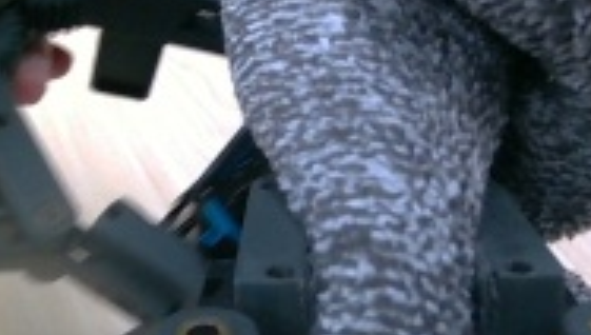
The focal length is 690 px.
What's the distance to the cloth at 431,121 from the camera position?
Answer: 0.084 m
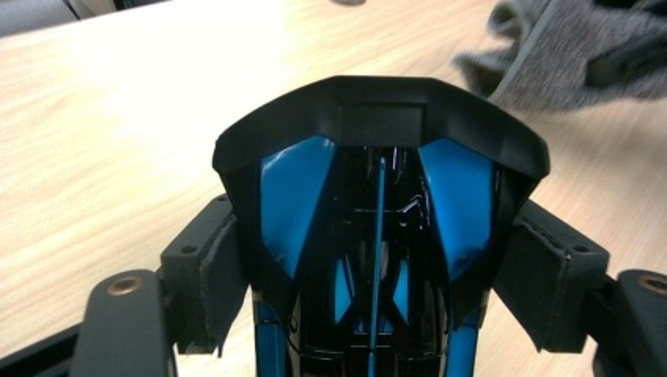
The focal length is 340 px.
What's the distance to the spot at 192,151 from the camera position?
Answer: 0.237 m
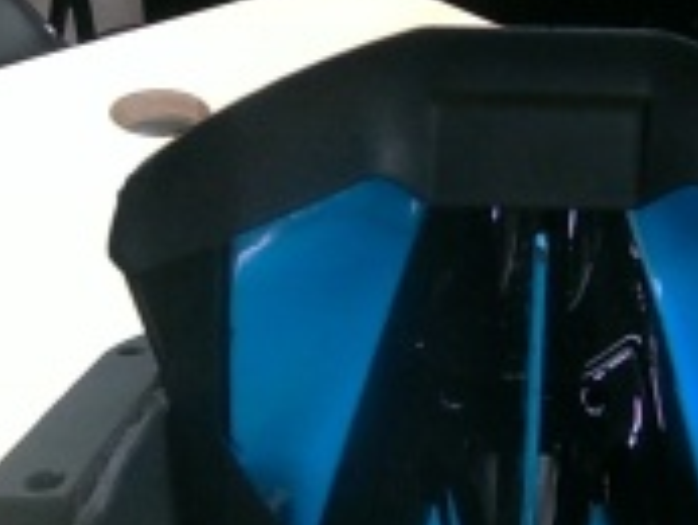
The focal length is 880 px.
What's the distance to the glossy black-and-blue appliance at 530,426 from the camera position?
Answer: 0.073 m
